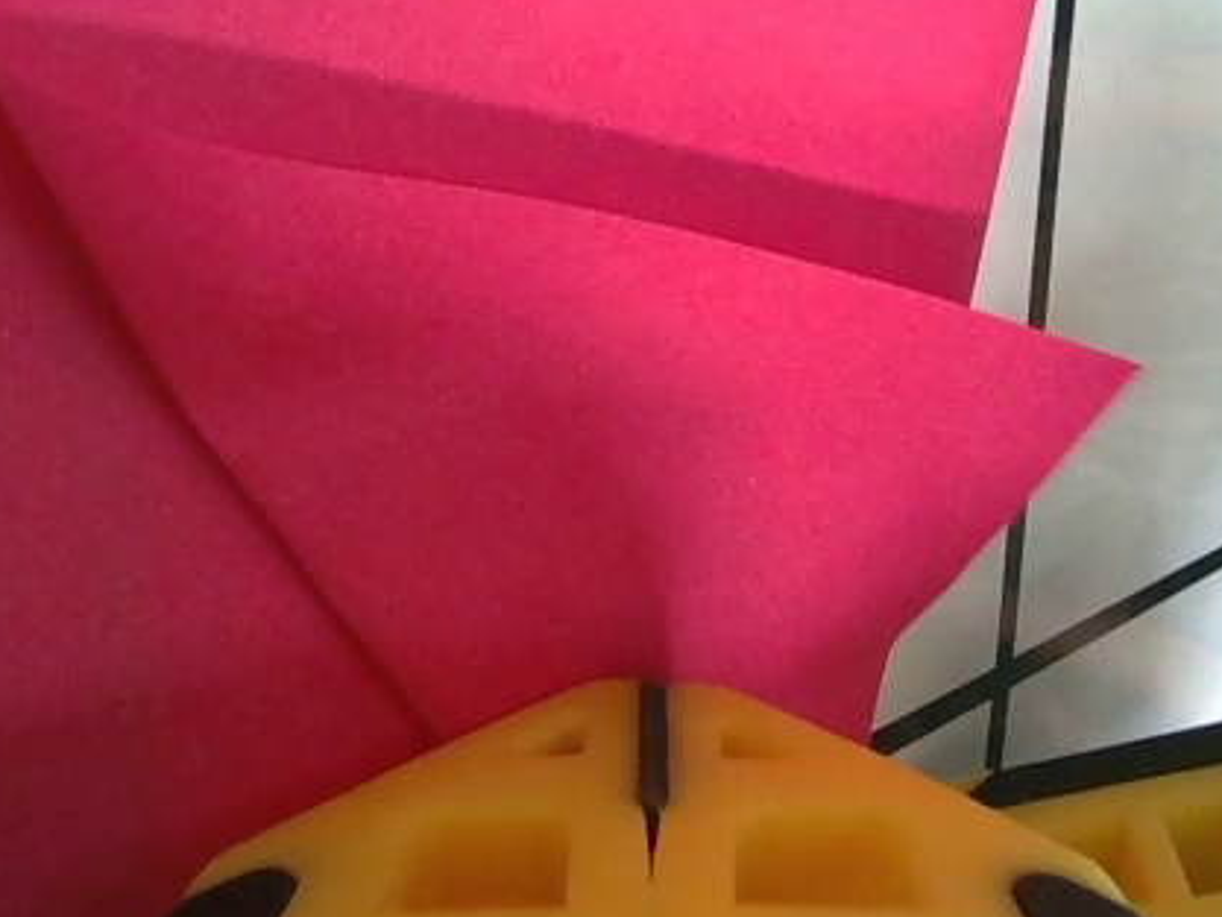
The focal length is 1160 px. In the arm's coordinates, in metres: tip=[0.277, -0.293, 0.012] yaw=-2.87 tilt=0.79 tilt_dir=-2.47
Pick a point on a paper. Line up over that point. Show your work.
Paper: pixel (584, 402)
Spot straight below the gripper: (622, 724)
Error right in the picture: about -0.009 m
Error up in the picture: about 0.031 m
Picture right, in the arm's axes = (cos(yaw), sin(yaw)) = (cos(-2.87), sin(-2.87)) = (-0.963, -0.268)
Picture up, in the arm's axes = (-sin(yaw), cos(yaw)) = (0.268, -0.963)
Move = error right * picture right + error up * picture up = -0.009 * (-0.963, -0.268) + 0.031 * (0.268, -0.963) = (0.017, -0.027) m
New position = tip + move = (0.277, -0.293) + (0.017, -0.027) = (0.294, -0.320) m
Distance to move = sqrt(0.017^2 + (-0.027)^2) = 0.032 m
Lined up before the move (within 0.02 m)? 0.032 >= 0.02, so no
